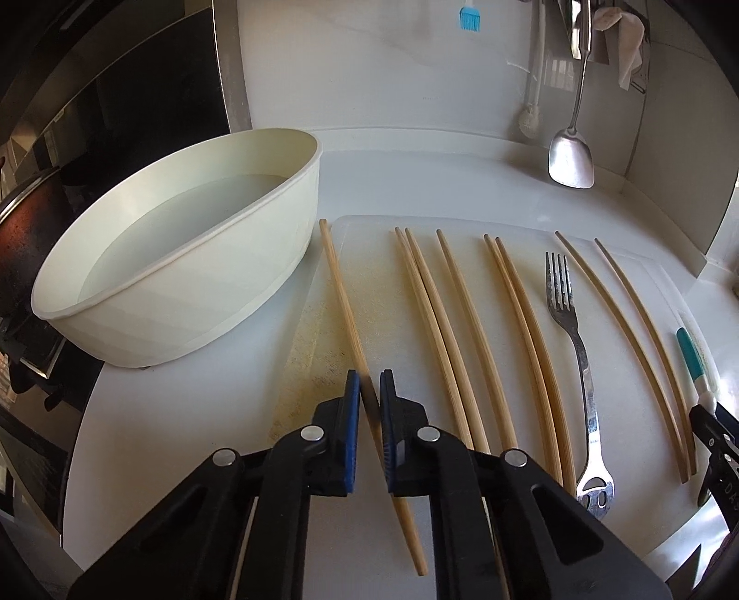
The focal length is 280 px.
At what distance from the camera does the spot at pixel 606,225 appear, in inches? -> 10.7in
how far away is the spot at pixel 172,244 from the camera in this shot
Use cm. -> 20.6cm
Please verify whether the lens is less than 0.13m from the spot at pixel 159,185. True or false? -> false
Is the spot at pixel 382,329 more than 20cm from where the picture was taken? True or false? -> false
